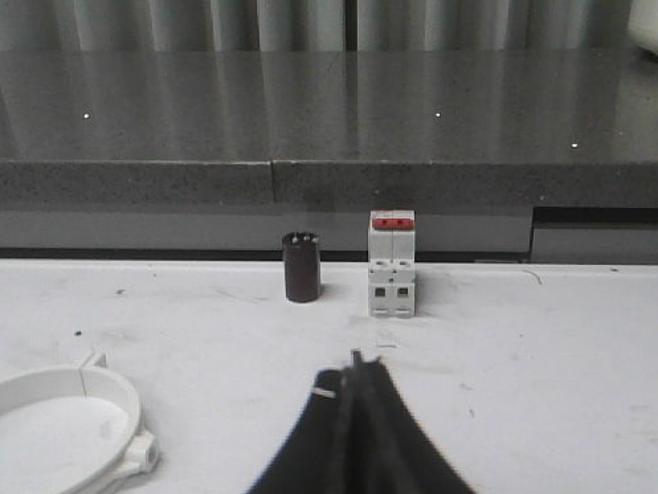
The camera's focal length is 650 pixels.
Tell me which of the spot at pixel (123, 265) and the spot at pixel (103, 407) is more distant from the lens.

The spot at pixel (123, 265)

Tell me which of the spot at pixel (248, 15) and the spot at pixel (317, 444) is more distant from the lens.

The spot at pixel (248, 15)

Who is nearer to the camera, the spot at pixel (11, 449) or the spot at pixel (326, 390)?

The spot at pixel (326, 390)

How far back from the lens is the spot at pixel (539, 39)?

114.9 cm

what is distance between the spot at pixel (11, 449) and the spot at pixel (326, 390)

35.8 cm

